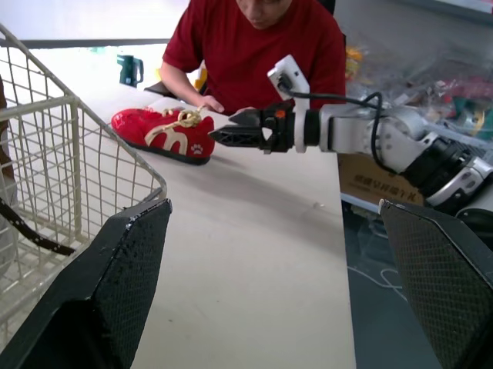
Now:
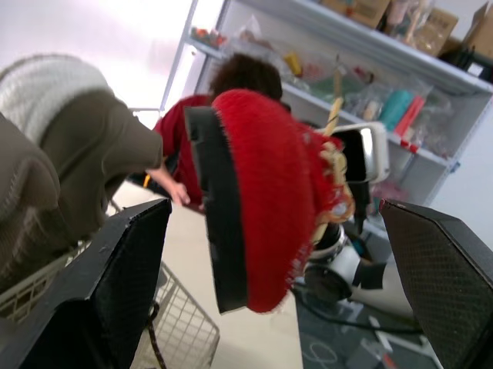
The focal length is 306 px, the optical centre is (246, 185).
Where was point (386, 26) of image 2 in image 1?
out of view
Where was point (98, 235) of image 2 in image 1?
on the gripper
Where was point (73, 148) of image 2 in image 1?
out of view
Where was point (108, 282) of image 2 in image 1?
on the gripper
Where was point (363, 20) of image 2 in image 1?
out of view
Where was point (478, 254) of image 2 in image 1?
on the gripper
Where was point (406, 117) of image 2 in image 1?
out of view
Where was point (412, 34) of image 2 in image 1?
out of view
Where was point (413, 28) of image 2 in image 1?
out of view
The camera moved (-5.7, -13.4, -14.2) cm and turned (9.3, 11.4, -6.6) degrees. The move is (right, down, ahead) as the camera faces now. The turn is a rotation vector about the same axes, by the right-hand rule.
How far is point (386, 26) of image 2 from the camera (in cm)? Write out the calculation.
Match in image 1: out of view, so can't triangulate
Depth ≈ 134.8 cm
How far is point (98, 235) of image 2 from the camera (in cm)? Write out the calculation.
Match in image 1: it moves with the camera, so can't triangulate
Depth ≈ 7.1 cm
